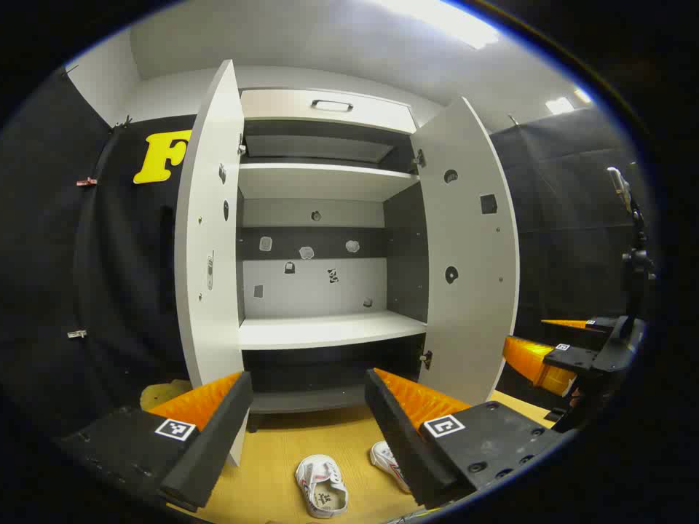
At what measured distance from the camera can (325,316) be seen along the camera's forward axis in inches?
27.61

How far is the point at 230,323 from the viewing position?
1.174 ft

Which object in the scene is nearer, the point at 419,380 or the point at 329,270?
the point at 419,380

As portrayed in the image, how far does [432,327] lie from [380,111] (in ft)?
2.272

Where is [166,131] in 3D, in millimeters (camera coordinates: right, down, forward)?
(-785, -700, 645)

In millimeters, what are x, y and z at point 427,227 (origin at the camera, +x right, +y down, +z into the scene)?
(201, -98, 563)

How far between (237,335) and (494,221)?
0.546 metres

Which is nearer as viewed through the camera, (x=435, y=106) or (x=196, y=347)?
(x=196, y=347)

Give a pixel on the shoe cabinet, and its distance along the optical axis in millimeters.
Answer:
(320,241), 759 millimeters

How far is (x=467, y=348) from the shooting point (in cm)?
40.0

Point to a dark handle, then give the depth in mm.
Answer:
[331,105], 524 mm

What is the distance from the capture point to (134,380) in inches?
20.86

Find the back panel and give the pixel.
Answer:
[314, 269]

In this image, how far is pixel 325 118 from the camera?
51.6cm

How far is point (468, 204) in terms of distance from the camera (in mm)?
419

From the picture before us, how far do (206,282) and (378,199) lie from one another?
671 millimetres

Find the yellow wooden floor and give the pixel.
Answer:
(276, 450)

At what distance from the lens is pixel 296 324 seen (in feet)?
1.950

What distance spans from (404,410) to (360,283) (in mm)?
695

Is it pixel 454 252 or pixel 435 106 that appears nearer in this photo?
pixel 454 252

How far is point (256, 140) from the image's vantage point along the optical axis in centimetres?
59.0
